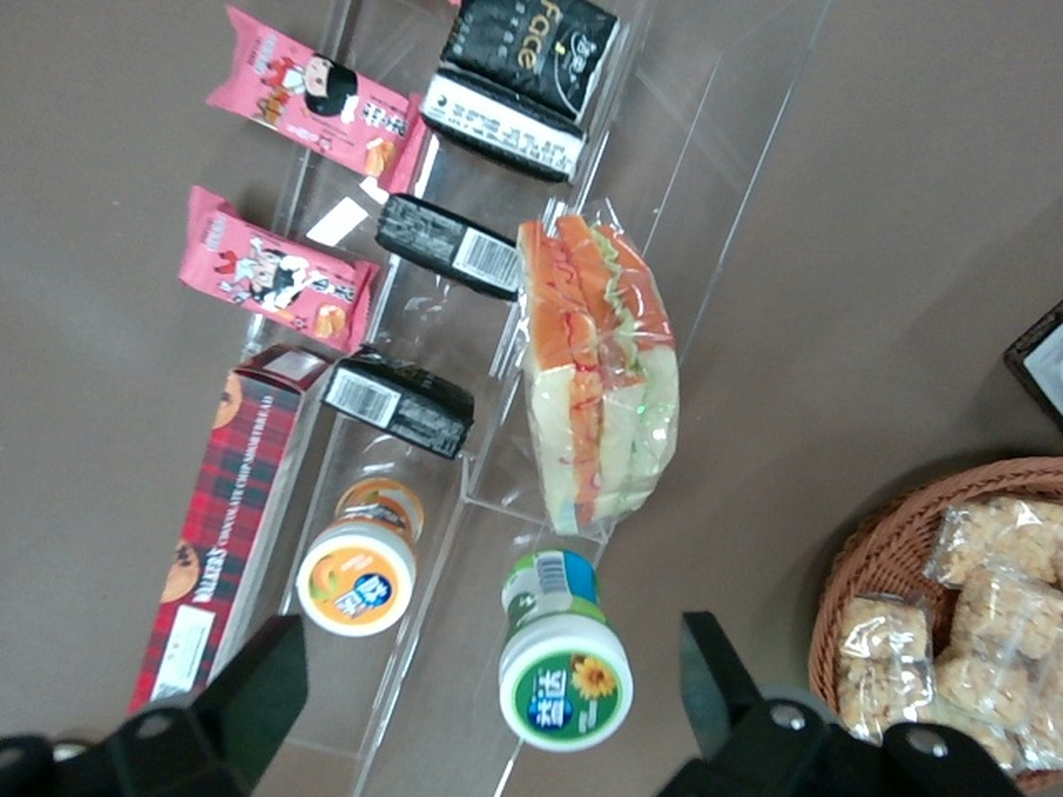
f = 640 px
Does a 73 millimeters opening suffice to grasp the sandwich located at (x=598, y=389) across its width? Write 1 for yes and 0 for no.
1

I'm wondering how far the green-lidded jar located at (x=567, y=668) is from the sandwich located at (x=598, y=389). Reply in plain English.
They're about 122 millimeters apart.

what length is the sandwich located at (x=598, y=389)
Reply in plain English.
It measures roughly 140 millimeters.

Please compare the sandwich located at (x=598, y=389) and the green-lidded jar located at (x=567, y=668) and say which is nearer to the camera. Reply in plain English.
It's the sandwich.

